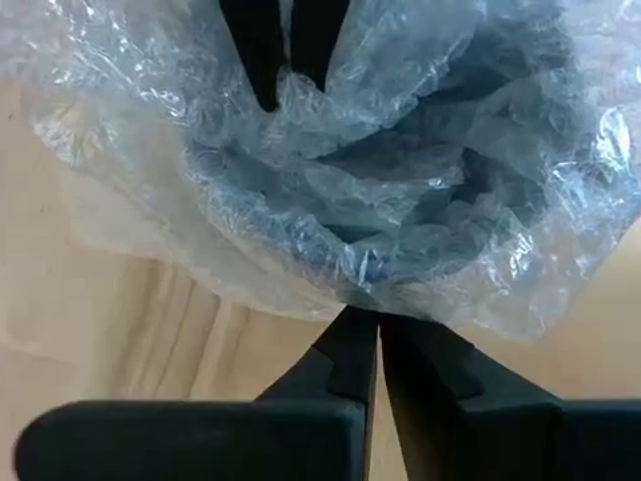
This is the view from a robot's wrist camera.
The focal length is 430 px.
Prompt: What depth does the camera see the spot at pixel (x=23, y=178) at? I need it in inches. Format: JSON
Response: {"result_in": 5.8}

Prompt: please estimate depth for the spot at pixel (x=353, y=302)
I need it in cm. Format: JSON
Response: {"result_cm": 9.7}

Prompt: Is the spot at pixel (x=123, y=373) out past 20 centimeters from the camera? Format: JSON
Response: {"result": false}

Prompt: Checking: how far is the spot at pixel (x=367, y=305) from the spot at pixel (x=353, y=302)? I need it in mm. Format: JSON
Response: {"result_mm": 8}

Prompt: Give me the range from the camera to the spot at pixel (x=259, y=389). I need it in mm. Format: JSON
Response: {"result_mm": 140}

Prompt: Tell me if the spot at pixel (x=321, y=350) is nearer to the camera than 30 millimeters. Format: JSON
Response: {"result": false}

